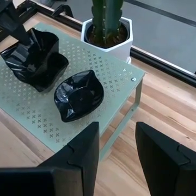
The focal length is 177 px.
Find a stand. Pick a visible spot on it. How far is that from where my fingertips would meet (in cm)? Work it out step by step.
Where the fingertips would meet: pixel (119, 127), depth: about 10.9 cm
Stand: pixel (7, 90), depth: about 37.5 cm
Ahead = object depth - fingertip depth = 37.5 - 10.9 = 26.6 cm
Right of the fingertips: about -21.3 cm
Down from the fingertips: about -3.5 cm
Total distance = sqrt(ahead^2 + right^2 + down^2) = sqrt(26.6^2 + (-21.3)^2 + (-3.5)^2) = 34.3 cm
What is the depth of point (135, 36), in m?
1.79
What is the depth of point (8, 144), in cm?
47.7
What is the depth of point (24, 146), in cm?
46.9
